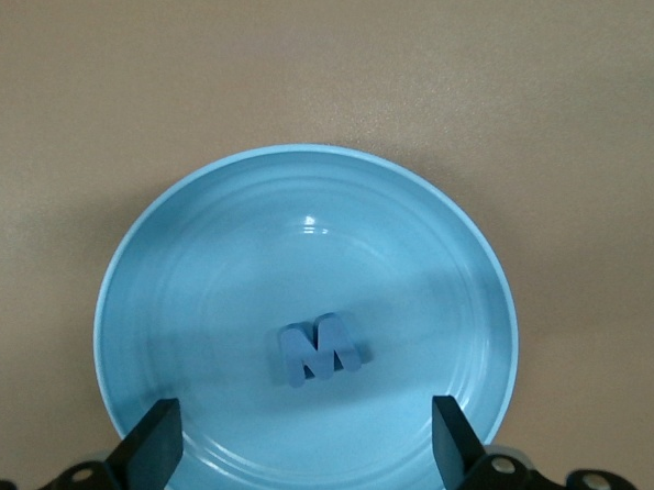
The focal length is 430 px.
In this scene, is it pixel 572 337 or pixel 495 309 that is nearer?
pixel 495 309

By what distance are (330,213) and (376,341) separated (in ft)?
0.226

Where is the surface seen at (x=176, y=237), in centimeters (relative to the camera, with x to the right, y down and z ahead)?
(-7.1, -0.3, 20.1)

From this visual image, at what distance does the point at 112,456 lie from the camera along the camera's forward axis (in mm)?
115

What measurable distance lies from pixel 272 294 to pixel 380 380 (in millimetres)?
71

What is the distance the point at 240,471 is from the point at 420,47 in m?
0.231

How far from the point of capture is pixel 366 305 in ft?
0.696

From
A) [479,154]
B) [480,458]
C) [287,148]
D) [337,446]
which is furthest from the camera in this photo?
[337,446]

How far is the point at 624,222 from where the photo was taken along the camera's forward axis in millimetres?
206

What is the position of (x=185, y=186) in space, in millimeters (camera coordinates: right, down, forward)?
(-60, -25, 183)

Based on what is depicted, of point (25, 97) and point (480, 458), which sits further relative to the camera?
point (25, 97)

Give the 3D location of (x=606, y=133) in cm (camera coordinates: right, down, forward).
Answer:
(13.4, -5.4, 20.0)

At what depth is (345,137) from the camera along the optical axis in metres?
0.203

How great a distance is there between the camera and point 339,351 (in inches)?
8.21

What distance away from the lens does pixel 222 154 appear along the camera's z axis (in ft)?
0.677

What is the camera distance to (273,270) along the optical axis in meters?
0.210

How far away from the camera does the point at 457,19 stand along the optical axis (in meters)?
0.193

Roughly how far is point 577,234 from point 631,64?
8.2 centimetres

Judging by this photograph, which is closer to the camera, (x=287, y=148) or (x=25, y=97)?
(x=287, y=148)

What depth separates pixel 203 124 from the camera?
0.670 ft

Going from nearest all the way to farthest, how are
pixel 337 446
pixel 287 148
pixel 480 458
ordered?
pixel 480 458
pixel 287 148
pixel 337 446

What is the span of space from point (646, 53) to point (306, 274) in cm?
19.0

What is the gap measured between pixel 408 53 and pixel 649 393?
0.216 m
